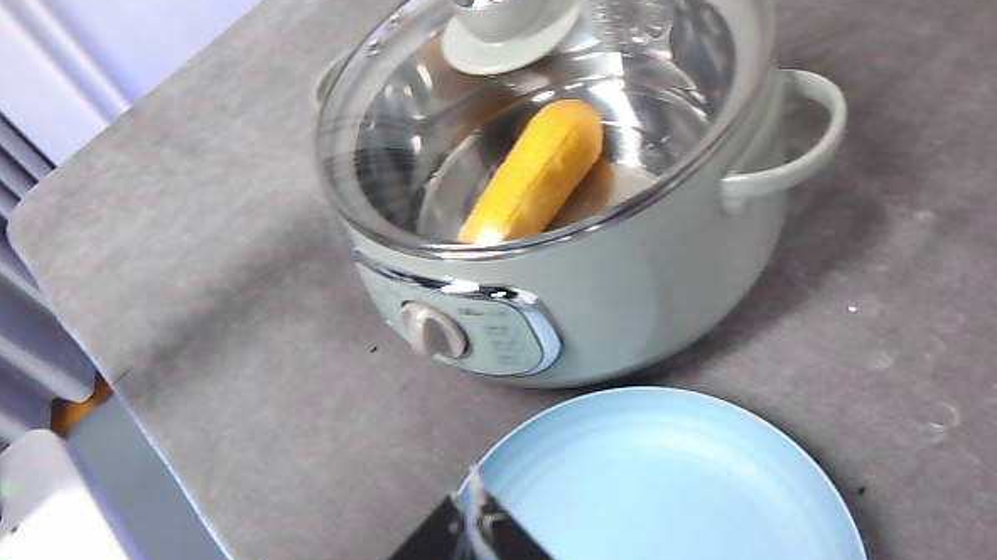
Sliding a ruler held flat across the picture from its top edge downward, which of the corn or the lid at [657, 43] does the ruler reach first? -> the lid
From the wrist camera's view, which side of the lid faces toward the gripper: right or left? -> left
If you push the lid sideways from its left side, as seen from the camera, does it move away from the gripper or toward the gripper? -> away from the gripper
